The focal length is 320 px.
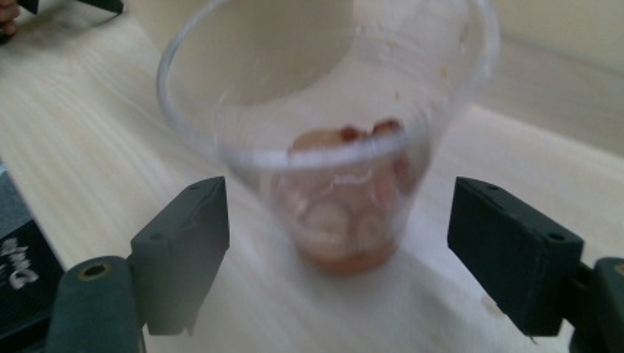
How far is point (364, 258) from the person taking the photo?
13.3 cm

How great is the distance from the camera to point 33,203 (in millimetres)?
192

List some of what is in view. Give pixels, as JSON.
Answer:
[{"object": "cup", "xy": [331, 140]}]

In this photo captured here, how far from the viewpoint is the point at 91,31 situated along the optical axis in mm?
305

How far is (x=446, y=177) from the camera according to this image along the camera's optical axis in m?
0.161

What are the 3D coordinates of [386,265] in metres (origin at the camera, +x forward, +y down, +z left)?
(0.141, 0.040, -0.033)

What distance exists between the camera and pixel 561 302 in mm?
68

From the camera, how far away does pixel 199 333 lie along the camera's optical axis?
0.136m

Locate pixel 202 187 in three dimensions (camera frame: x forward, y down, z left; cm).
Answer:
(8.8, 0.3, 3.0)

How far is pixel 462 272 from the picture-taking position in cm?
13.5

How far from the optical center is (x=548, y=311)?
0.227 feet
